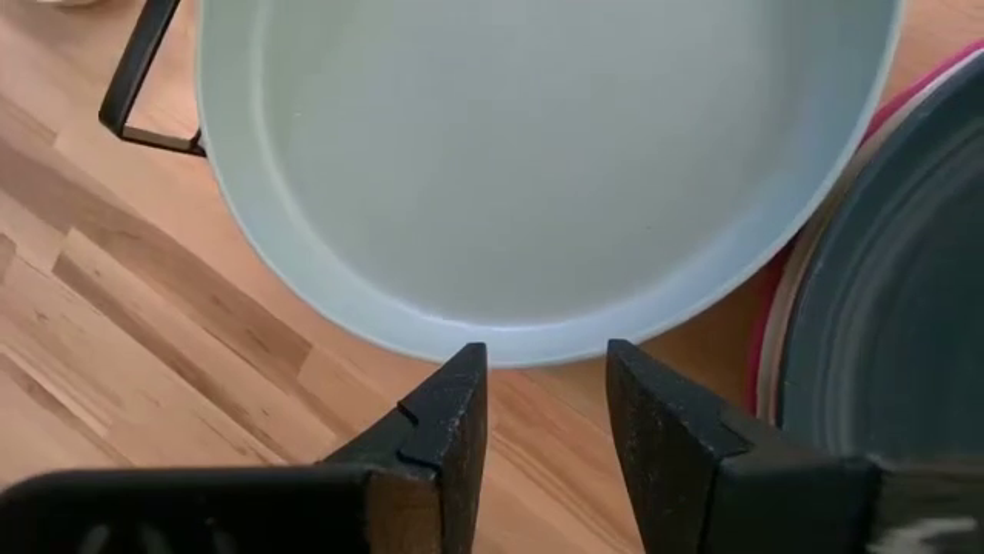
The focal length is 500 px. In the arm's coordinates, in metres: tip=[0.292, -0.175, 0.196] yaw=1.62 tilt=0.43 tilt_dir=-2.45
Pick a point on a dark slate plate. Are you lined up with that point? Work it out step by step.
Dark slate plate: at (883, 354)
Spot straight below the gripper: (570, 342)
Gap right in the image ≈ 0.078 m
Gap up in the image ≈ -0.001 m
Image right, in the arm's axes = (cos(yaw), sin(yaw)) = (cos(1.62), sin(1.62)) = (-0.049, 0.999)
Image up, in the arm's axes = (-sin(yaw), cos(yaw)) = (-0.999, -0.049)
Move = gap right × image right + gap up × image up = 0.078 × (-0.049, 0.999) + (-0.001) × (-0.999, -0.049) = (-0.003, 0.078) m
Target = tip + move = (0.292, -0.175) + (-0.003, 0.078) = (0.289, -0.097) m
Distance to move = √((-0.003)² + 0.078²) = 0.078 m
Lined up (within 0.02 m)? 0.078 ≥ 0.02, so no
